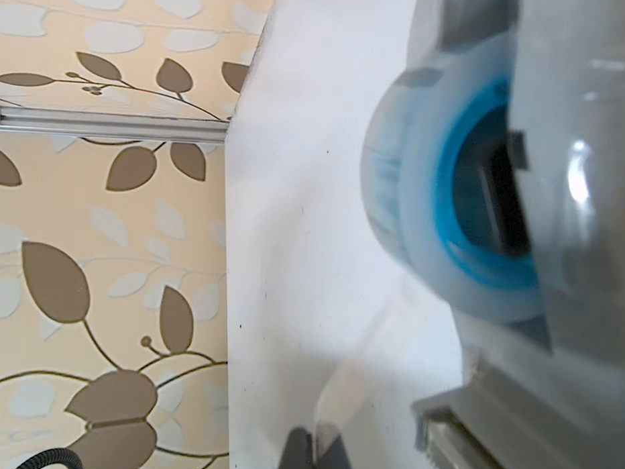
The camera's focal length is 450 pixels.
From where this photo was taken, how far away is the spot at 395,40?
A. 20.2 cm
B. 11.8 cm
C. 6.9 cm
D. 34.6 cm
A.

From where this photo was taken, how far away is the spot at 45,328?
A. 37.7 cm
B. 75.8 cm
B.

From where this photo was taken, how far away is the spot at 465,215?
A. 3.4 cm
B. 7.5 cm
B.

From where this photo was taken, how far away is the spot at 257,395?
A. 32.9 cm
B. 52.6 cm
B.

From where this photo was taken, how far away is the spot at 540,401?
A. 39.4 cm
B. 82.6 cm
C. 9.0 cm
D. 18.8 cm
C.

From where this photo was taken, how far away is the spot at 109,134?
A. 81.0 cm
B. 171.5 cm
A.

